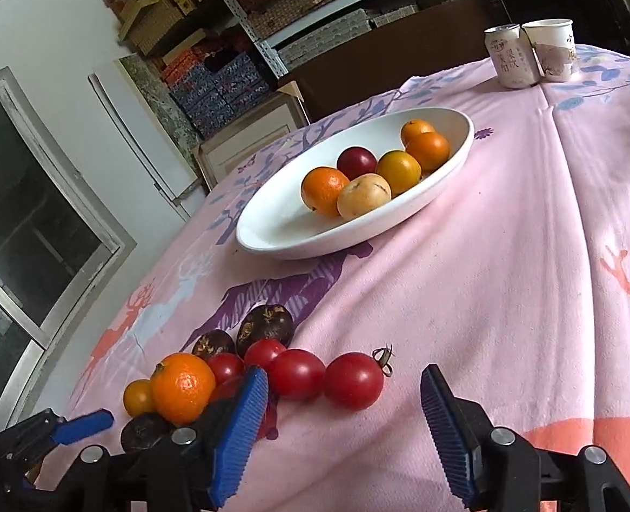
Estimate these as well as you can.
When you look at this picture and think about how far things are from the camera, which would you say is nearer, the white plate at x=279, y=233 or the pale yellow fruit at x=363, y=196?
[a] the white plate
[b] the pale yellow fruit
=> [b]
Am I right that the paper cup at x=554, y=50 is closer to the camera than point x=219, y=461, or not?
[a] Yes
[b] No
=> [b]
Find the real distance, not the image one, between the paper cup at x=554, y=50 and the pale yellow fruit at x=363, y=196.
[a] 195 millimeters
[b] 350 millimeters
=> [b]
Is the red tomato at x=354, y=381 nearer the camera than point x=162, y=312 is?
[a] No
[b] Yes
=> [b]
